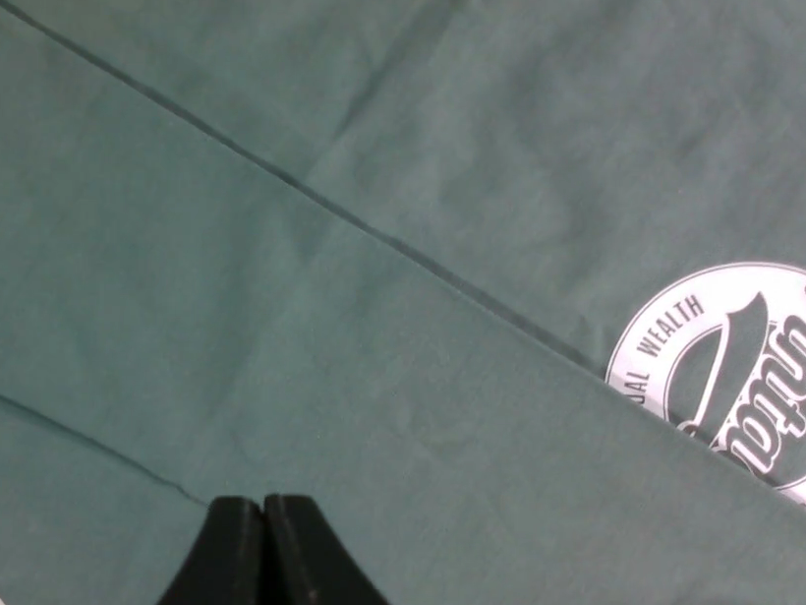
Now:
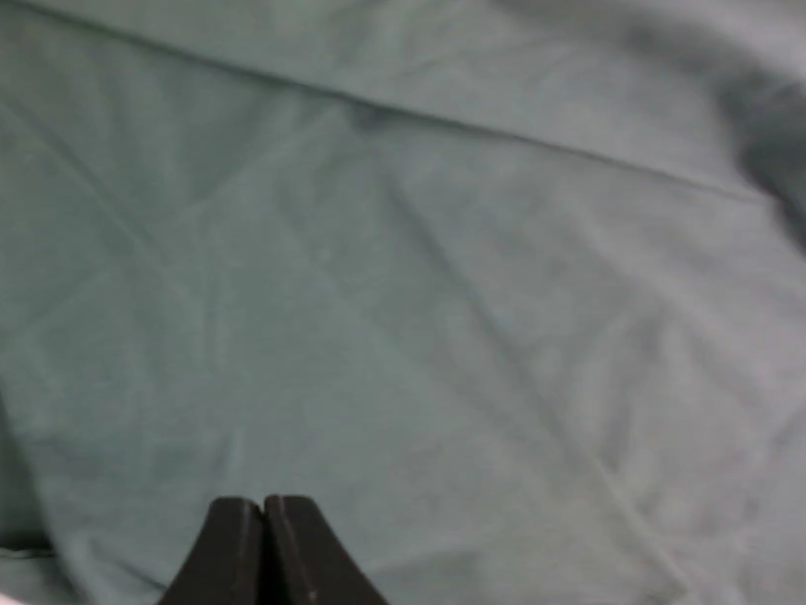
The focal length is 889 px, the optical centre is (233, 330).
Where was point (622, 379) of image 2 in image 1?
out of view
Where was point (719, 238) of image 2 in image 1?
out of view
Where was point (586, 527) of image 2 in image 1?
out of view
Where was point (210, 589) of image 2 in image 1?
on the gripper
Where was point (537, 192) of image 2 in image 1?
out of view
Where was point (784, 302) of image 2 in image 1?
out of view
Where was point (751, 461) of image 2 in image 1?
out of view
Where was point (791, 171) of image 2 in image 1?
out of view
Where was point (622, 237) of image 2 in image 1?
out of view
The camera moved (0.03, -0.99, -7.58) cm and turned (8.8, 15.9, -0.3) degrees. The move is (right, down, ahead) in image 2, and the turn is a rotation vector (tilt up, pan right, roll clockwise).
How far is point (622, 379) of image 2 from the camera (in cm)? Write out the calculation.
Match in image 1: out of view, so can't triangulate
Depth by eye ≈ 37.9 cm
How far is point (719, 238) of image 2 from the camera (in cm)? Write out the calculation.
Match in image 1: out of view, so can't triangulate
Depth by eye ≈ 39.4 cm
